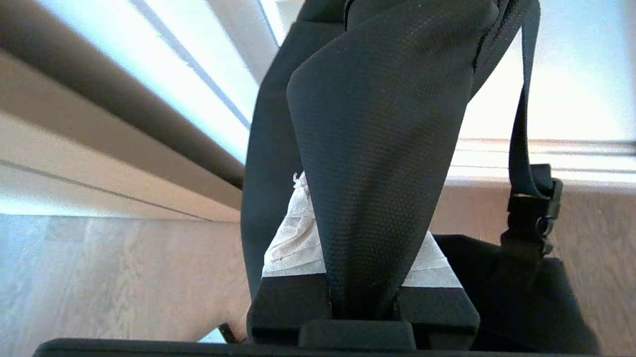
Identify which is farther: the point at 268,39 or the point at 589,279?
the point at 589,279

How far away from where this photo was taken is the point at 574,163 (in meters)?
0.746

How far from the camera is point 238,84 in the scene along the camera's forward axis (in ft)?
1.456

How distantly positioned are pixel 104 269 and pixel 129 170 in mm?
701

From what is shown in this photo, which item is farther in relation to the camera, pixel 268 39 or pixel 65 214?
pixel 65 214

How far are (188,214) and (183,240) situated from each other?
0.178 metres

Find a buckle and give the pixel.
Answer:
[533, 212]

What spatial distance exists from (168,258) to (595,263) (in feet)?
3.542

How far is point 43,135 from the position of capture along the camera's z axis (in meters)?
0.276

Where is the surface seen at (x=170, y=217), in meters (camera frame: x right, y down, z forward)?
(-0.382, 0.087, 0.825)

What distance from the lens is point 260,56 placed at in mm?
443

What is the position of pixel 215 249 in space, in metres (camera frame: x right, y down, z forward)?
(-0.284, 0.180, 0.878)

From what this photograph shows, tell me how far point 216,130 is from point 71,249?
2.408 feet

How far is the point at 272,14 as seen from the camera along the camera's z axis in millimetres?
459

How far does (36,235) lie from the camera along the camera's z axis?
967 mm

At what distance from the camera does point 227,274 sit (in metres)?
0.856

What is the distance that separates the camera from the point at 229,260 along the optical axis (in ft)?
2.838
